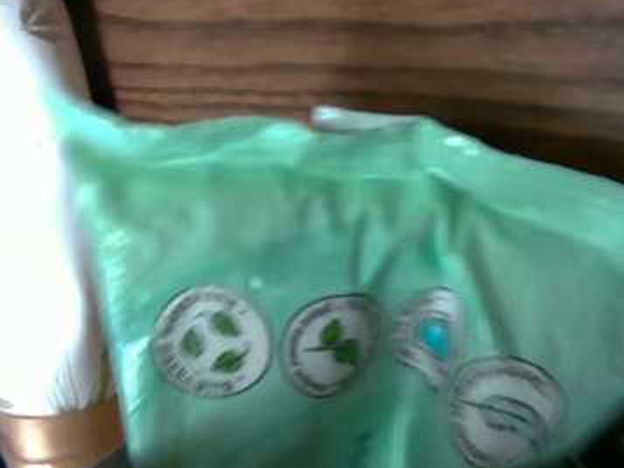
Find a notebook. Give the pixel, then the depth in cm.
No notebook in this image
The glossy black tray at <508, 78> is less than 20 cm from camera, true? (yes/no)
Glossy black tray not visible
